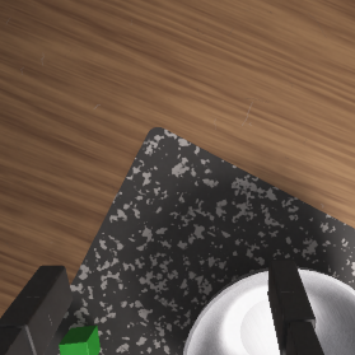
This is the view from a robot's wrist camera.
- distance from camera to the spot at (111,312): 32 centimetres
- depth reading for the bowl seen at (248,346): 30 centimetres
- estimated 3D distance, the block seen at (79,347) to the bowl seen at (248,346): 15 centimetres
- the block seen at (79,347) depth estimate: 30 centimetres
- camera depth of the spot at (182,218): 30 centimetres
